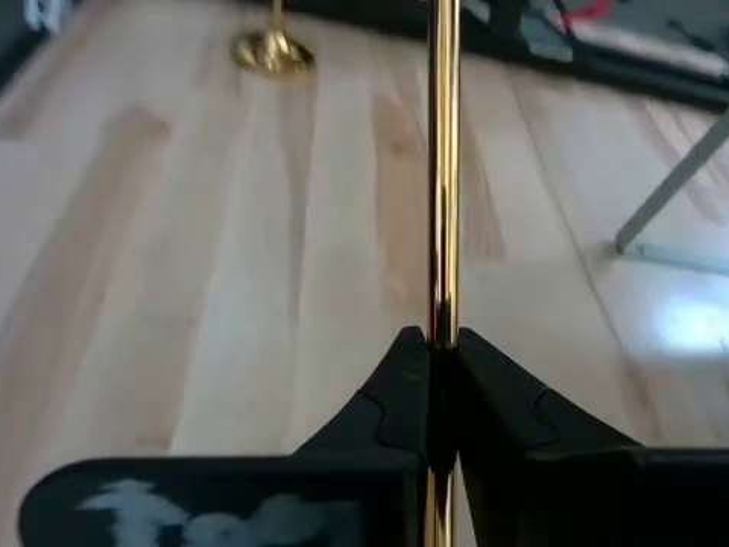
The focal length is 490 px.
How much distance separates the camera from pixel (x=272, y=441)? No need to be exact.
Looks like 8 inches.

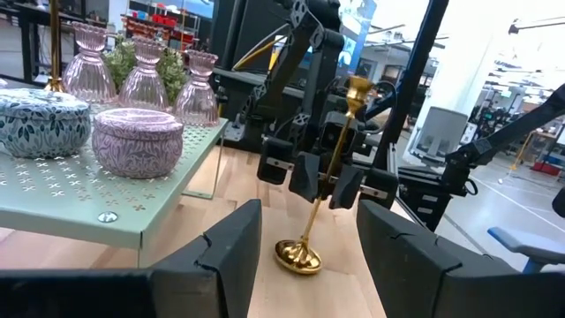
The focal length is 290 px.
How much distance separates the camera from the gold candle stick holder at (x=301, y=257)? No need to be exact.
Looks like 15 inches.

